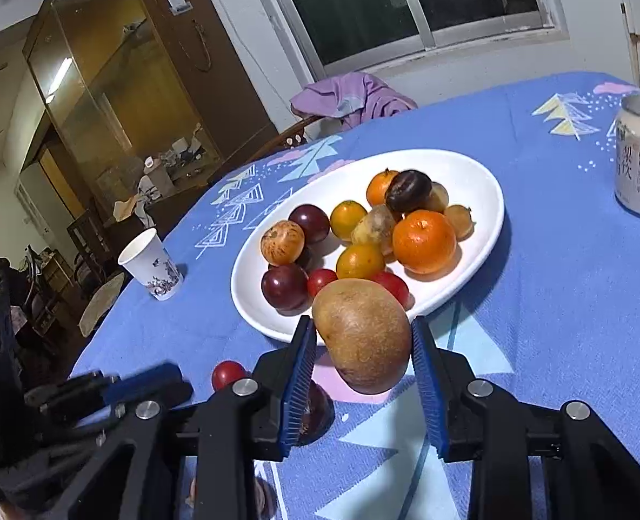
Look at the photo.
**So how far away from us is the point at (390,502) in this picture?**
142 mm

**Out of the point at (133,155) and the point at (158,262), which one is the farther away?**
The point at (133,155)

**What is the distance between the camera and the point at (96,128)?**
1417 mm

**Give me the range from the camera to the point at (468,386).**
75 mm

